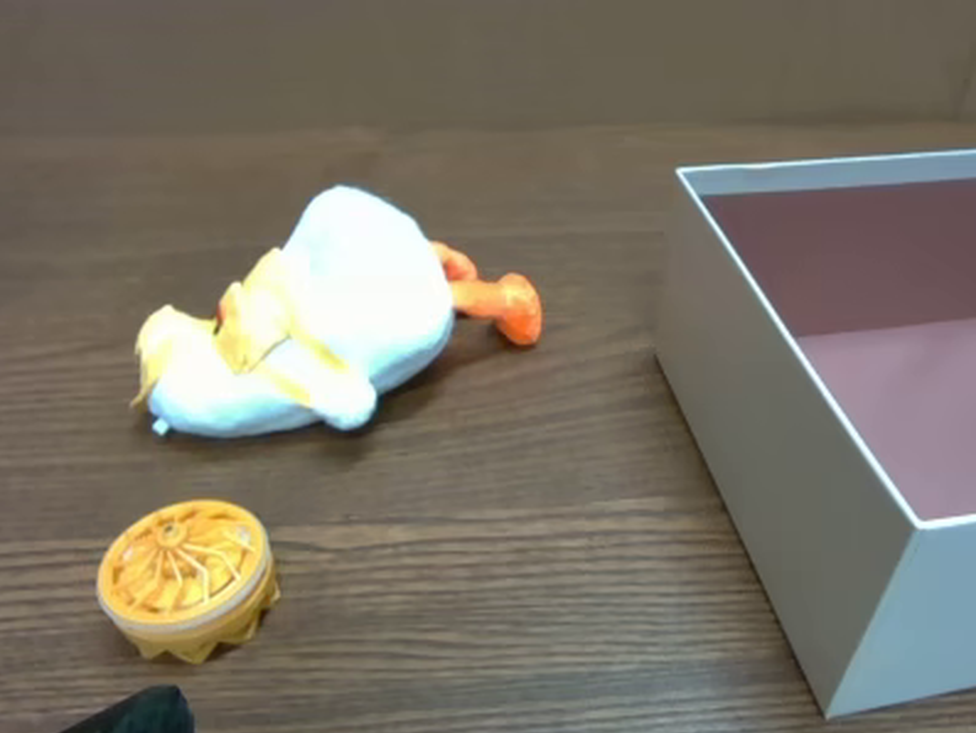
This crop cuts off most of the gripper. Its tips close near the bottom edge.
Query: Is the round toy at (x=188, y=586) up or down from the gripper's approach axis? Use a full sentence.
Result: In the gripper frame, the vertical direction toward the round toy at (x=188, y=586) is down.
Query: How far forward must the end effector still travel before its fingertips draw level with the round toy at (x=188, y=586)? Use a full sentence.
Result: Projected onto the approach axis, the distance from the fingertips to the round toy at (x=188, y=586) comes to 13.0 cm.
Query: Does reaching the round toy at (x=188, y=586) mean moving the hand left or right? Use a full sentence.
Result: Horizontally, the round toy at (x=188, y=586) is offset from the gripper to the left.
